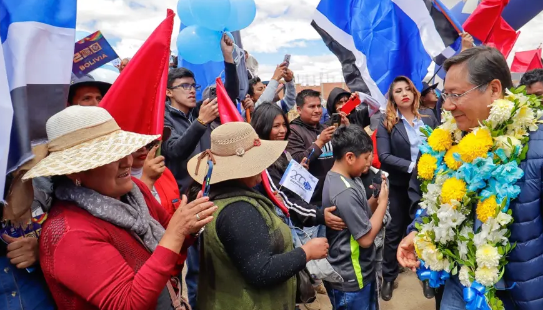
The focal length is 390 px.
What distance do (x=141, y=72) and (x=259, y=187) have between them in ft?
3.55

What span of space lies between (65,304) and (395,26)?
4221 millimetres

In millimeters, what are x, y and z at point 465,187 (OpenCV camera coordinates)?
(1008, 168, 1895)

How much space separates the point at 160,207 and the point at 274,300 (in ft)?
2.66

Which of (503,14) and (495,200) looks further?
(503,14)

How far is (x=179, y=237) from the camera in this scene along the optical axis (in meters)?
1.63

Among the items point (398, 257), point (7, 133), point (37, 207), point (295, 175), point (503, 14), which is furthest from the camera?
point (503, 14)

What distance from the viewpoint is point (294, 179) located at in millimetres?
2962

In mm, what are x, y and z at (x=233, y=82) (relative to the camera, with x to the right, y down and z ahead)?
(-363, -717, 4041)

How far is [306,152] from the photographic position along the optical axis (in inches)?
158

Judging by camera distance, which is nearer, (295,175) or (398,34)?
(295,175)

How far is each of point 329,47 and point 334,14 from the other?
1.39 feet

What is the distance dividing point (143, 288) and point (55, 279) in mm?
353

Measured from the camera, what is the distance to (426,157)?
2.35 meters

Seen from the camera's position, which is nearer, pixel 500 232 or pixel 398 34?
pixel 500 232

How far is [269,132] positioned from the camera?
3.47m

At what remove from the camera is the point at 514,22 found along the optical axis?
6.95 metres

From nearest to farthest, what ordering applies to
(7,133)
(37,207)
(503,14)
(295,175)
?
(7,133)
(37,207)
(295,175)
(503,14)

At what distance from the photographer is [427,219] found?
2187 millimetres

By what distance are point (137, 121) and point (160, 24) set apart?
1.76ft

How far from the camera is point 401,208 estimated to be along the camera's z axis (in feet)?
14.2

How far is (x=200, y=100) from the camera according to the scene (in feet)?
15.9

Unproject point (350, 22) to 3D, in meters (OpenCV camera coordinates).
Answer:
(1.00, -1.65, 4.88)
